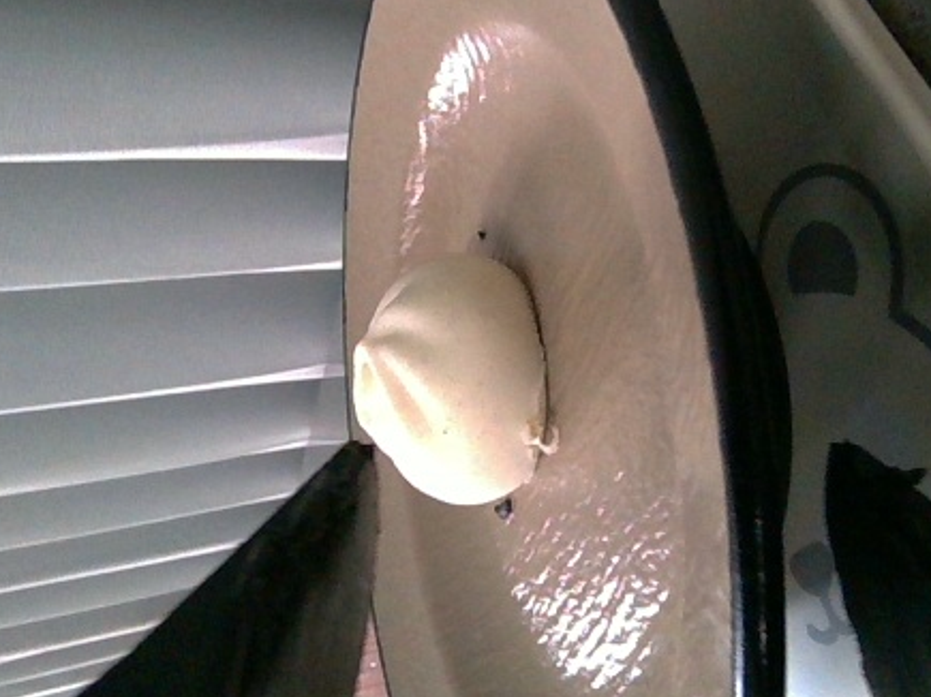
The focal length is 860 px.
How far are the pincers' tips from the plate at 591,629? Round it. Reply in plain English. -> I'd put it at 8 centimetres.
